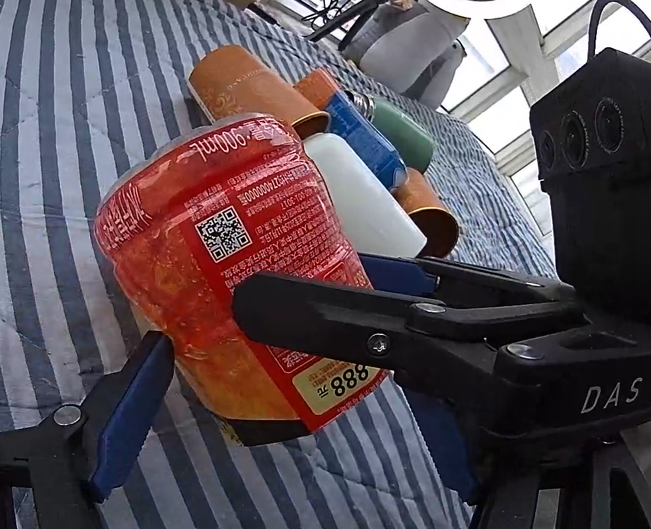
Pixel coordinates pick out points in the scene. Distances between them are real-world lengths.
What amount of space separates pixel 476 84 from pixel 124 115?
124.6 cm

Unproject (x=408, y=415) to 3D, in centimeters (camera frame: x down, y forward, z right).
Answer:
(10.9, 26.3, 6.1)

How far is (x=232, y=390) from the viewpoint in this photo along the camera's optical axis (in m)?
0.112

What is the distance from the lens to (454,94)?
1.157 m

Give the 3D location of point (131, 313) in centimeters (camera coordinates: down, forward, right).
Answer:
(2.3, 15.4, -8.4)

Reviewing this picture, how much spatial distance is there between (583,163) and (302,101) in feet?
0.559

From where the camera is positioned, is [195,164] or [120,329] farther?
[120,329]

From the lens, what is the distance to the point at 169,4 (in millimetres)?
291

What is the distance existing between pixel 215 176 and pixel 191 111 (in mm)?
182

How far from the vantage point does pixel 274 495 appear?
0.159 metres

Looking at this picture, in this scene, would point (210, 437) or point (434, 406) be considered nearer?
point (434, 406)

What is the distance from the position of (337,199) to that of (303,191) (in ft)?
0.361

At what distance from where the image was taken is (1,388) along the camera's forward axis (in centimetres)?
9.6

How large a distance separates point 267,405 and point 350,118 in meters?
0.257

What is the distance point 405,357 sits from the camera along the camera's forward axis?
7.8 centimetres

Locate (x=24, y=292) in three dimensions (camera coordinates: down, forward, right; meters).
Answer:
(0.014, 0.118, -0.116)

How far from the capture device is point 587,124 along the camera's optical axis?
4.15 inches

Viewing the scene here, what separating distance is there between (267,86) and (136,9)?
6.57 inches

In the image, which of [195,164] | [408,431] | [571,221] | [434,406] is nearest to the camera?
[434,406]

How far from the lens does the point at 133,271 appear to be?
0.102 meters

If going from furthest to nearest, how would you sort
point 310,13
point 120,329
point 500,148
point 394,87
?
point 500,148 → point 394,87 → point 310,13 → point 120,329

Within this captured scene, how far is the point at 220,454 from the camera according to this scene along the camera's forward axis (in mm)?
152
